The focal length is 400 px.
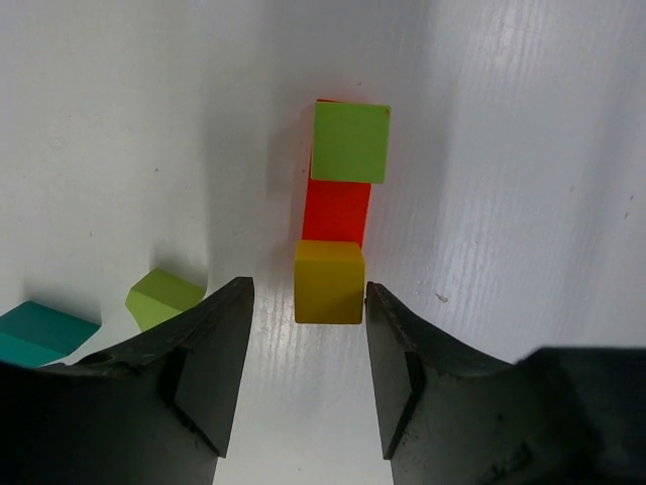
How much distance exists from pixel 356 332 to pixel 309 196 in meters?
0.070

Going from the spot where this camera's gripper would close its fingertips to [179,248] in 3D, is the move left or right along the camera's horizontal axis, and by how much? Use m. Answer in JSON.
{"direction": "left", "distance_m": 0.057}

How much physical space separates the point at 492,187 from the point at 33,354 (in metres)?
0.202

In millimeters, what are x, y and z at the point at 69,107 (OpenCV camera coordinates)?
(-101, -55, 156)

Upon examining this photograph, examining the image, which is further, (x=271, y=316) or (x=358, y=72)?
(x=271, y=316)

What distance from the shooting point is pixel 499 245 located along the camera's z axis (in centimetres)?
17.5

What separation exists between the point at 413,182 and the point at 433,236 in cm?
2.6

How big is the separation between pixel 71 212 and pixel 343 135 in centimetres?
12.3

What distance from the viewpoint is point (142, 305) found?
0.153m

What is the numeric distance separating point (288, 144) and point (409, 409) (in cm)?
11.7

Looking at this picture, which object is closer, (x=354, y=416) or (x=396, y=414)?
(x=396, y=414)

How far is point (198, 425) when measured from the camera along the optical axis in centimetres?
8.8

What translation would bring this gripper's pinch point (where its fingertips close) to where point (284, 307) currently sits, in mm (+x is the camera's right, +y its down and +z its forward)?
(-12, 11, 32)

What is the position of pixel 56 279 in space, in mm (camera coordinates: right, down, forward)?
(-119, 15, 176)

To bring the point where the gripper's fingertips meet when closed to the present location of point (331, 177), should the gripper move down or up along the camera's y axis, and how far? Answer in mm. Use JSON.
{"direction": "up", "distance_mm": 39}

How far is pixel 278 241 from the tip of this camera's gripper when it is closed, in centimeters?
3.3

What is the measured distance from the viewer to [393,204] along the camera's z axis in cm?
16.9

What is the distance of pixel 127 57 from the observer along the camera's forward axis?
0.152 m

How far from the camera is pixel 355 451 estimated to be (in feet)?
0.670

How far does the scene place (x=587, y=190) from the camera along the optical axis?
0.169 m

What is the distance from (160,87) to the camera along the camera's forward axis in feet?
0.507

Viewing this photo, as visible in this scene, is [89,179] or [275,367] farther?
[275,367]

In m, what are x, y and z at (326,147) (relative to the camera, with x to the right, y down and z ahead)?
(0.001, -0.032, 0.126)

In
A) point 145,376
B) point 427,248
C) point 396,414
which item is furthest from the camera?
point 427,248

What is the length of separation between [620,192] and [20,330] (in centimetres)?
26.0

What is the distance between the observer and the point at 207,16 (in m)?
0.148

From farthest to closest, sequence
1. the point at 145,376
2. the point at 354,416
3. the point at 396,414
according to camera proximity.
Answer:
1. the point at 354,416
2. the point at 396,414
3. the point at 145,376
